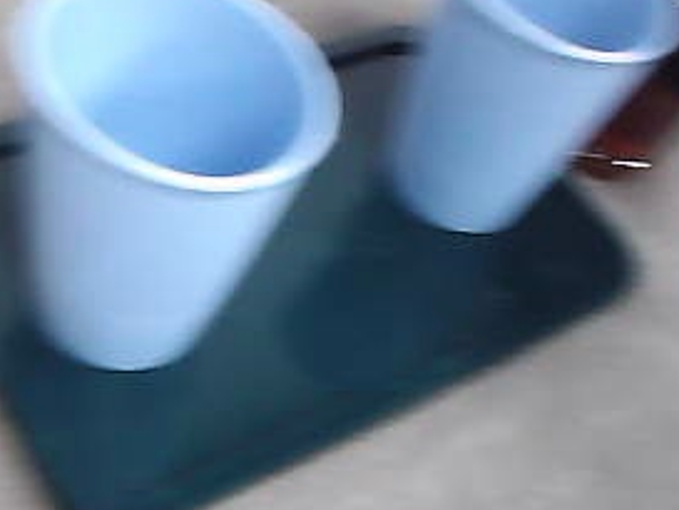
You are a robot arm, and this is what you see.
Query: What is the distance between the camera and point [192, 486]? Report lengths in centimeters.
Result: Around 35.3 cm.
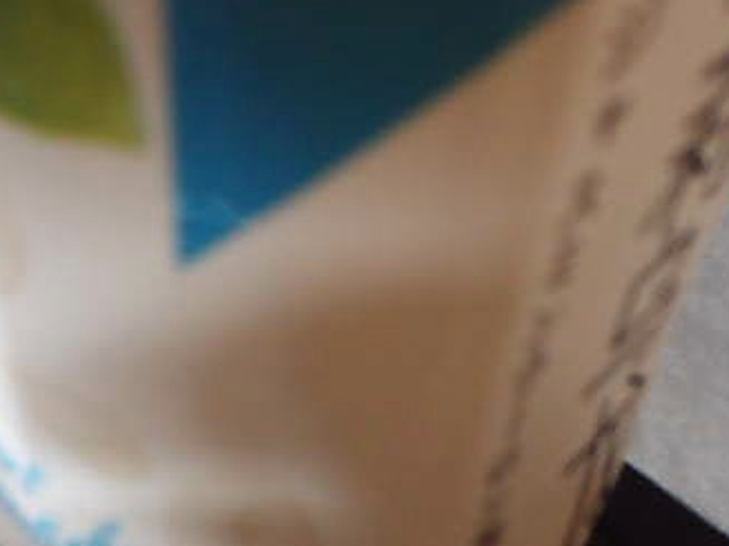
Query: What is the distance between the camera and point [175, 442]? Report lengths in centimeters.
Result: Around 6.2 cm.
